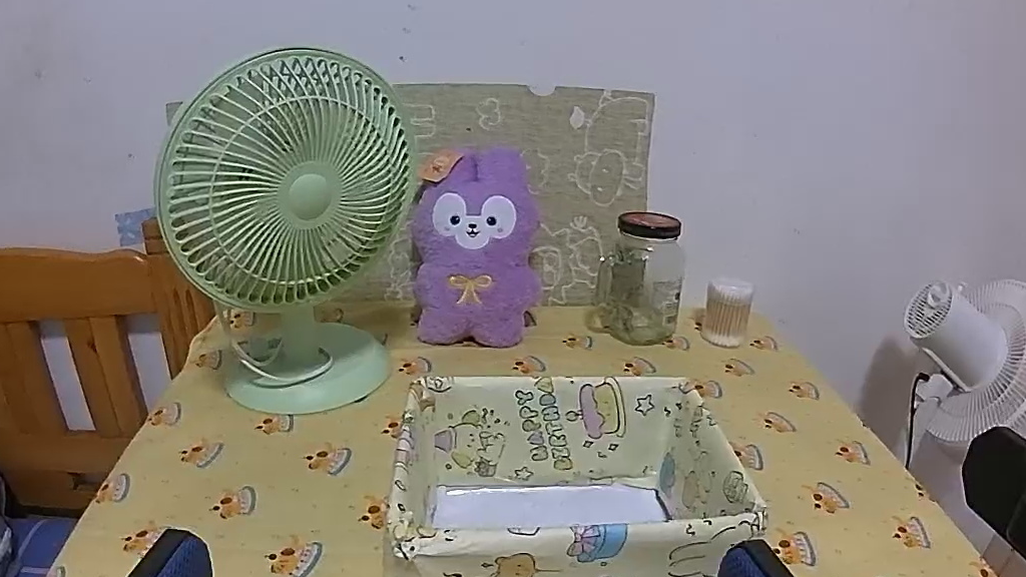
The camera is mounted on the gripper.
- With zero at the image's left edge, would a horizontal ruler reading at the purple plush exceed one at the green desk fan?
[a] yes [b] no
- a
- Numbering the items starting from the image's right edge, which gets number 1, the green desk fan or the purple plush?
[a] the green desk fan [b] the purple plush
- b
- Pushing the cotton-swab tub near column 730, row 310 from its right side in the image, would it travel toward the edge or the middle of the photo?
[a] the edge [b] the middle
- b
